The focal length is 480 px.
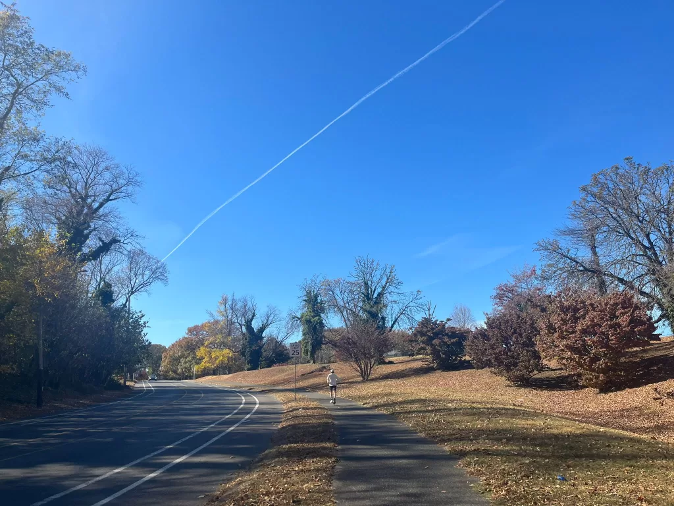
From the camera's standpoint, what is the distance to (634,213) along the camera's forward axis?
84.4 ft

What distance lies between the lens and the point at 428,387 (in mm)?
26812

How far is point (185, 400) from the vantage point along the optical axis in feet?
97.0

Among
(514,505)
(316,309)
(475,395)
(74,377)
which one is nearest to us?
(514,505)

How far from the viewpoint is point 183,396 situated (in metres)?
35.0

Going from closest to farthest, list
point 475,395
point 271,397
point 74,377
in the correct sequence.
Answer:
point 475,395, point 271,397, point 74,377

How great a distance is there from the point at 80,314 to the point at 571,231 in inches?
1217

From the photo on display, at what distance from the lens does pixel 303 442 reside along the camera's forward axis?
1078 cm

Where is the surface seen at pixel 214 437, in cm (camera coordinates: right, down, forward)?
(-329, 497, 1279)

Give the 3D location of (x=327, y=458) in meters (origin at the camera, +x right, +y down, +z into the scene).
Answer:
(-0.18, 3.80, 8.80)

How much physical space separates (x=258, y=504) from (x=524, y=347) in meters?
19.7

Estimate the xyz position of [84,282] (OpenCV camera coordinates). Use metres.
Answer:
(-17.47, 2.07, 32.88)

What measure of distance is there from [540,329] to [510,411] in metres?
8.29

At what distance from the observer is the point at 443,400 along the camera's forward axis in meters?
18.2

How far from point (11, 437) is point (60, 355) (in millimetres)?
17811

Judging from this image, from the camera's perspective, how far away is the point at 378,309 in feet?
166

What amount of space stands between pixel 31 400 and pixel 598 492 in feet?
92.5

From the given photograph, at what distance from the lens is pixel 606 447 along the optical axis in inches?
336

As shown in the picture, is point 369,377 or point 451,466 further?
point 369,377

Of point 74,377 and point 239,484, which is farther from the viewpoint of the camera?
point 74,377

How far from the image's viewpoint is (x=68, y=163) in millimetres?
23875

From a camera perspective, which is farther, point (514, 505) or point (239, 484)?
point (239, 484)

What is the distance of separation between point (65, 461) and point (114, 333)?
32.5 m
